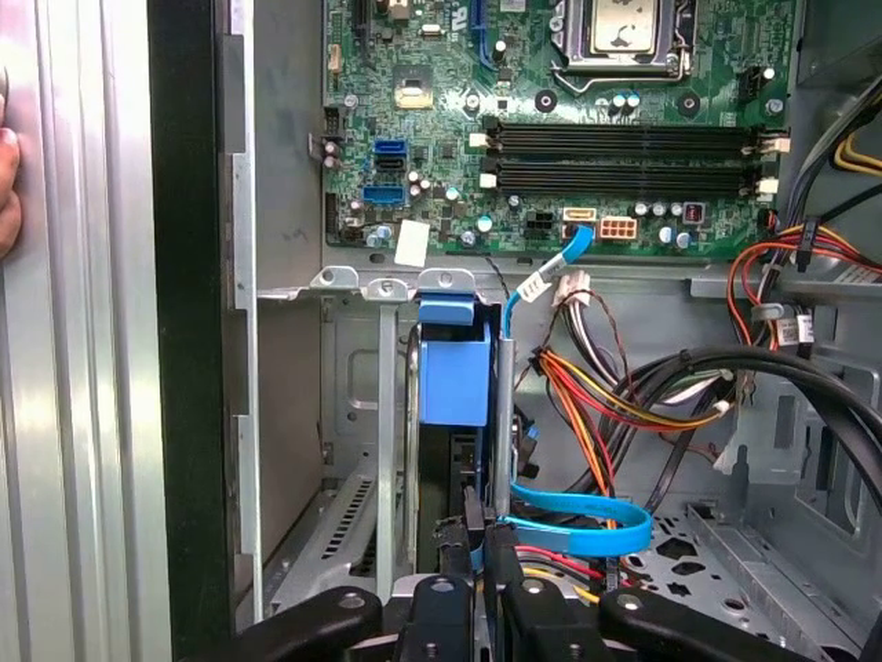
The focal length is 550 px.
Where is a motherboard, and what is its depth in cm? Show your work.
Position in the image: (503, 124)
Endpoints: (324, 129), (786, 129)
Span in the image = 786 − 324 = 462 px
Real span ≈ 24.2 cm
Depth = focal length × real span ÷ span in the image = 550 × 24.2 ÷ 462 = 28.8 cm
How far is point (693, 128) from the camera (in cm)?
28.4
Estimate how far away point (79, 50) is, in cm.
32.1
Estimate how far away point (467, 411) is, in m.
0.170
